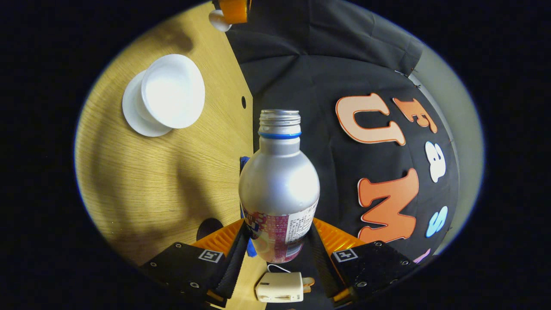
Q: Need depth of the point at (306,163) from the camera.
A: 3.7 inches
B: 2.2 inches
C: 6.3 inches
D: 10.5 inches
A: A
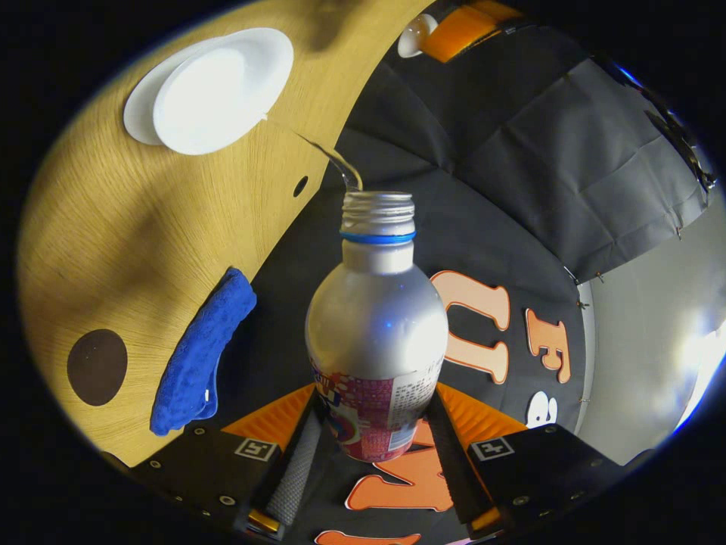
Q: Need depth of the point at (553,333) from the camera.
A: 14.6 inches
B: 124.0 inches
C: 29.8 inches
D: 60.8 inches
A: C
